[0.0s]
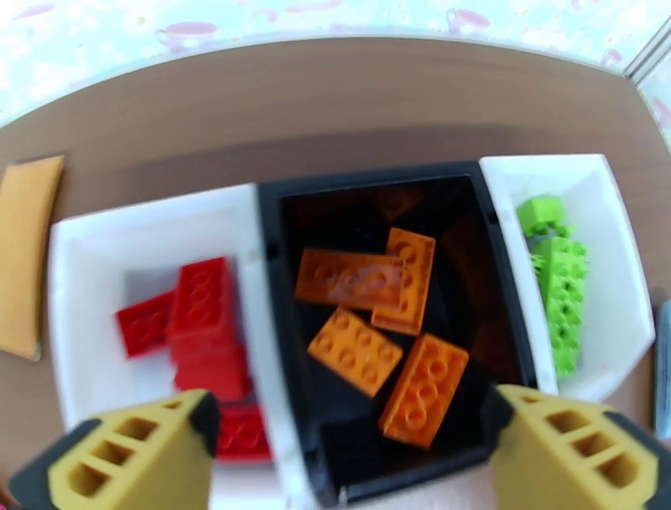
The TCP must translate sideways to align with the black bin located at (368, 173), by 1.0 cm to the right.
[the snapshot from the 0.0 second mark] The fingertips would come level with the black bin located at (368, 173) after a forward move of 10.8 cm.
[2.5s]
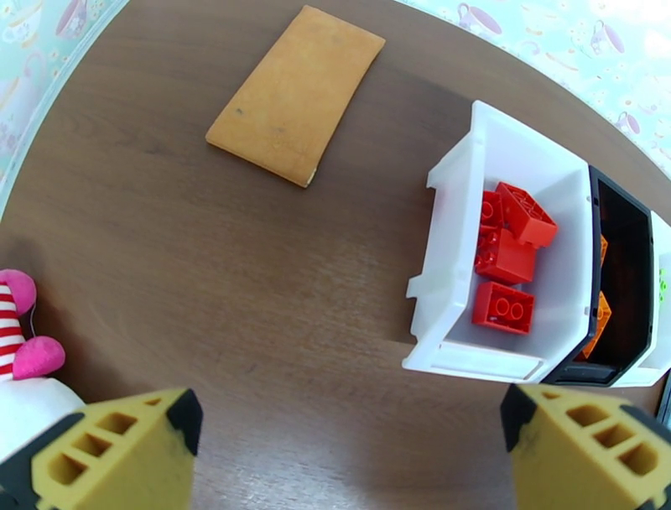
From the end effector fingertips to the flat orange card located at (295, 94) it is 23.8 cm.
